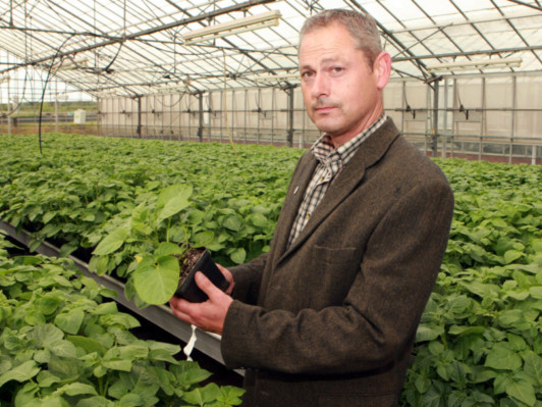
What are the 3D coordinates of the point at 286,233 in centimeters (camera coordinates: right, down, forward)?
(5, 9, 153)

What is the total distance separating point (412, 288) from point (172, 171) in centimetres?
435

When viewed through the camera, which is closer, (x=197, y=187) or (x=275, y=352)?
(x=275, y=352)

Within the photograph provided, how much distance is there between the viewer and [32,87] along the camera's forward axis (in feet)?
84.0

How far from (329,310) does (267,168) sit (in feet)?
16.8

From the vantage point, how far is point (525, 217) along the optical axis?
3.31m

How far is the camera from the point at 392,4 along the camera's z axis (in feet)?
42.9

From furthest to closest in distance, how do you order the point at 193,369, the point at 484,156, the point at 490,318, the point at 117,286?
the point at 484,156 > the point at 117,286 > the point at 490,318 > the point at 193,369

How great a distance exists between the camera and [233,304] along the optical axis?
1.28 metres

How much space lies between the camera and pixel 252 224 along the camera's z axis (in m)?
3.22

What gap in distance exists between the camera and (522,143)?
14971 millimetres

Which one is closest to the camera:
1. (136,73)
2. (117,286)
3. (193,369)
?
(193,369)

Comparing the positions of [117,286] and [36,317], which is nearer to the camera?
[36,317]

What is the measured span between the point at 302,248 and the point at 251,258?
1.95 m

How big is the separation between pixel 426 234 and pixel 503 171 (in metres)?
6.20

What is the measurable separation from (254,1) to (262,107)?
12.3m

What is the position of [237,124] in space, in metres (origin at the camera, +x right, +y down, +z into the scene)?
(-1.48, -3.49, 23.05)

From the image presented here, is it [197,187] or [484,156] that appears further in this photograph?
[484,156]

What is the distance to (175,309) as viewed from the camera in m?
1.41

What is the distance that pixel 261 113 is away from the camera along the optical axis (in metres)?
21.8

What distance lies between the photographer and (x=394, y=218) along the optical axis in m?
1.19

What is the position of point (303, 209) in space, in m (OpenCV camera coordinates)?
(0.09, 0.02, 1.55)

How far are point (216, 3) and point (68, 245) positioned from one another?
40.1ft
